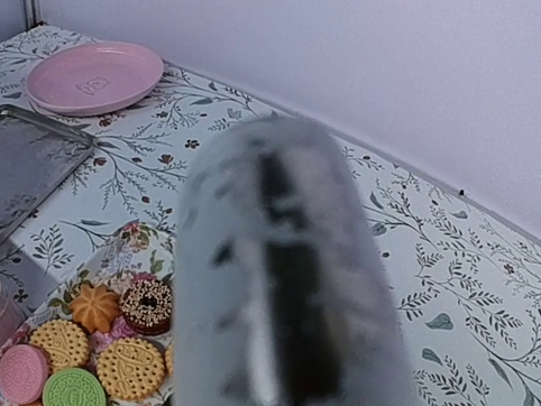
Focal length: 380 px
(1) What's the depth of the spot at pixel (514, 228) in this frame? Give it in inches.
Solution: about 18.0 inches
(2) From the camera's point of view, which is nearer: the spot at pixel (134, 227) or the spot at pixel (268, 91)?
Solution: the spot at pixel (134, 227)
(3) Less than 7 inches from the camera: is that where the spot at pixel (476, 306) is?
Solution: no
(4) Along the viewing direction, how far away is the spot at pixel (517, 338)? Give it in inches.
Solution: about 12.8 inches
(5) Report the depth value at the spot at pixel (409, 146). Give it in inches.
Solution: about 19.3 inches
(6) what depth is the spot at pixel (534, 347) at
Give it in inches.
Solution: about 12.6 inches
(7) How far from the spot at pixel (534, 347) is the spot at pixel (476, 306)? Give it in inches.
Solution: about 3.4 inches
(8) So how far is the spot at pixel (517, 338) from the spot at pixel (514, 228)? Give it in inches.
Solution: about 7.4 inches
